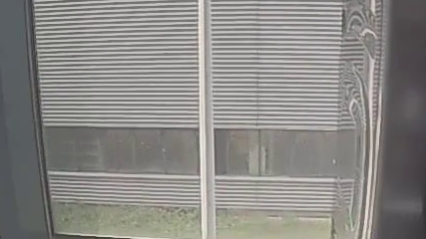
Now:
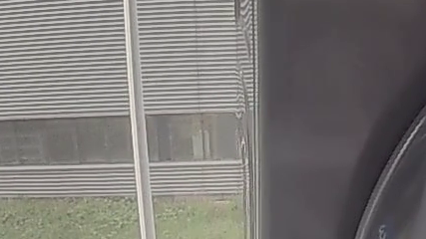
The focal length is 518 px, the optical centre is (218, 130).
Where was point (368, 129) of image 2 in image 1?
out of view
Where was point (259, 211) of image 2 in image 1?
[380, 156]
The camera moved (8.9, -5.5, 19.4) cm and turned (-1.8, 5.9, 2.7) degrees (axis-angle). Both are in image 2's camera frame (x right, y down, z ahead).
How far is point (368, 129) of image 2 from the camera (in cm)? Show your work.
Same point in image 1: out of view, so can't triangulate
Estimated depth: about 34.3 cm
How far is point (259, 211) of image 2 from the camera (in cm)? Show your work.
Same point in image 1: (380, 156)
Lens distortion: small
Without the rotation = (380, 156) rotated by (1.8, -5.9, -2.7) degrees = (324, 133)
Shift in y = 133 - 211 = -78 px
Pixels from centre = 133 - 130 = 3 px
Depth = (focal length * move down - pixels from centre * move ahead) / shift = (518 * (-5.5) - 3 * 19.4) / (-78) = (-2849 - 58.2) / (-78) = -2907.2 / (-78) = 37.3 cm
